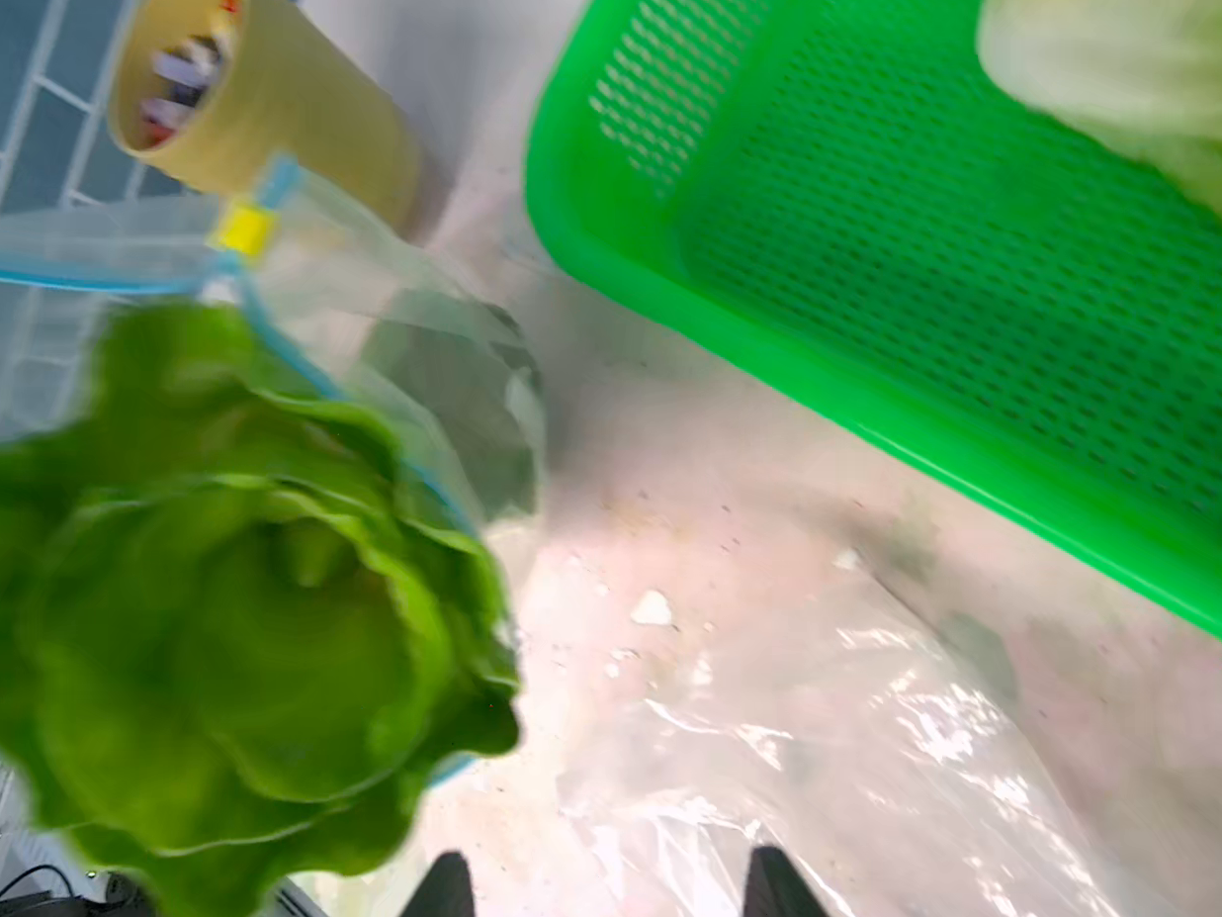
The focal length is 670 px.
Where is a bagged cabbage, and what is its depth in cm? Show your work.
Position in the image: (229, 661)
Edge pixels: (44, 434), (402, 838)
Size in pixels = sqrt((402 - 44)^2 + (838 - 434)^2) = 540 px
Actual size ≈ 11.4 cm
Depth = focal length * actual size / size in pixels = 670 * 11.4 / 540 = 14.1 cm
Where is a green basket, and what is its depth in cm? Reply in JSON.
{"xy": [790, 179], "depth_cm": 34.4}
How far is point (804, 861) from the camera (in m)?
0.30
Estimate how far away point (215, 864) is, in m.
0.15
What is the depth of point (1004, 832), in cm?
26.6
